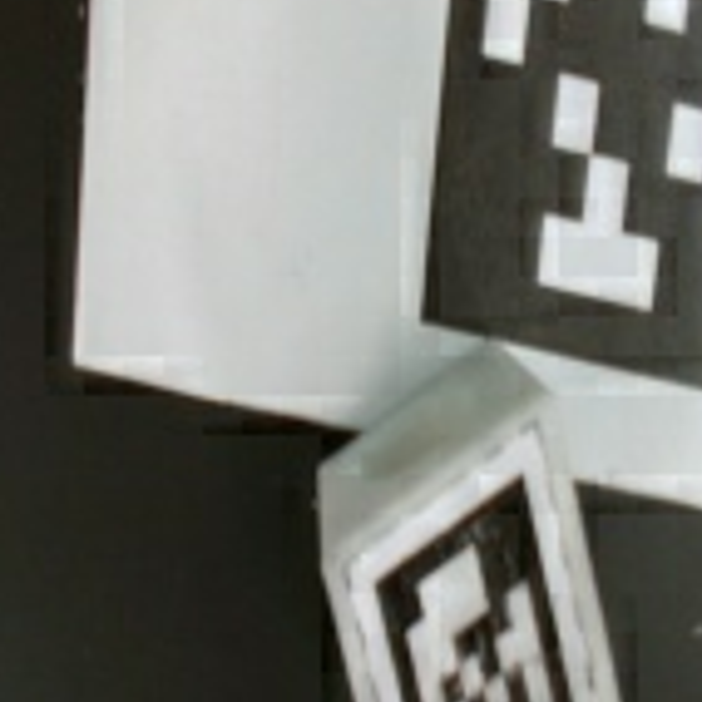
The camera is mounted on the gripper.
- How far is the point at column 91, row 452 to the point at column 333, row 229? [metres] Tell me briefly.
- That's roughly 0.042m.
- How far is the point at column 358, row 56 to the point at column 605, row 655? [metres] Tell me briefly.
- That's roughly 0.059m.
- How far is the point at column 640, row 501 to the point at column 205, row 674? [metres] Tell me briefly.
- That's roughly 0.072m.
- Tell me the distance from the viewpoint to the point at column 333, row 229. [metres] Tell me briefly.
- About 0.119m.
